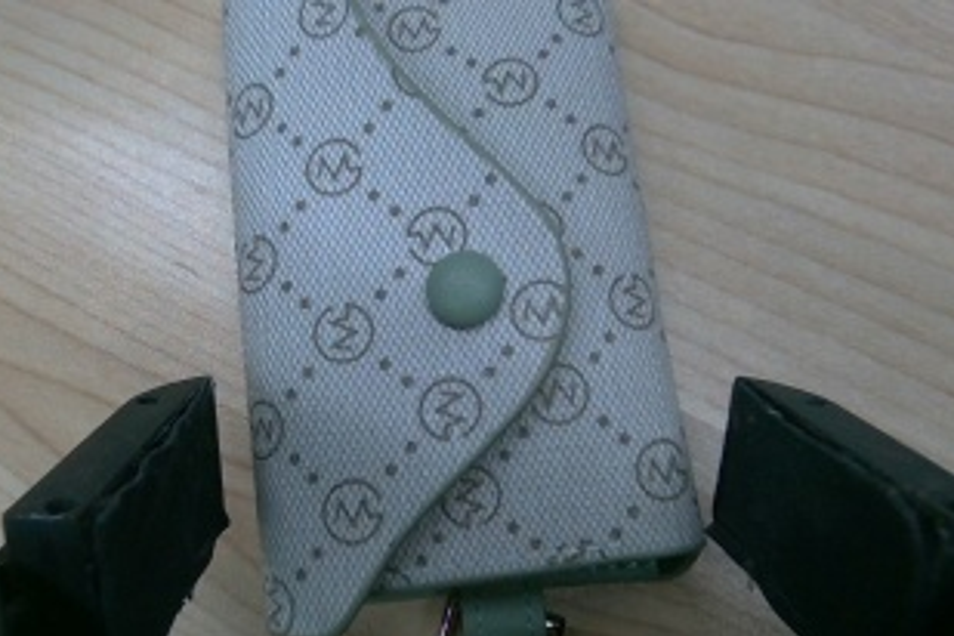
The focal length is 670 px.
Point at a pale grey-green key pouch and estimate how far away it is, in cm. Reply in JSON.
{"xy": [455, 291], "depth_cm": 9.0}
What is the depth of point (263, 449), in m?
0.093
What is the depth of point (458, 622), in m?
0.103
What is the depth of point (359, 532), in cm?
9.0
